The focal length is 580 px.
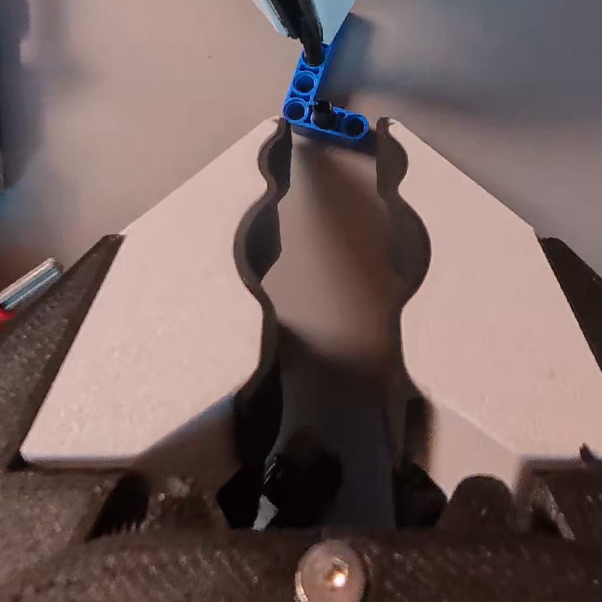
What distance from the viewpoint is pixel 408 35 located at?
150 mm

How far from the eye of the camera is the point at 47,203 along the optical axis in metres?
0.161

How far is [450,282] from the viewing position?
0.284 ft

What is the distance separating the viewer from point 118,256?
0.093 metres

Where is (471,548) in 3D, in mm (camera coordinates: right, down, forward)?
(16, 21, 57)

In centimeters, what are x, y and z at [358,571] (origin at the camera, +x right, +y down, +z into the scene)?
(0.5, 2.3, 5.7)

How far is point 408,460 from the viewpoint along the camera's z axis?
82 mm

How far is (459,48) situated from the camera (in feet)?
0.485

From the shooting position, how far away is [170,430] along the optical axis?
71 mm

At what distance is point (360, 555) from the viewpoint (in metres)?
0.058

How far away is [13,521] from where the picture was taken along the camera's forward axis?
6.5cm
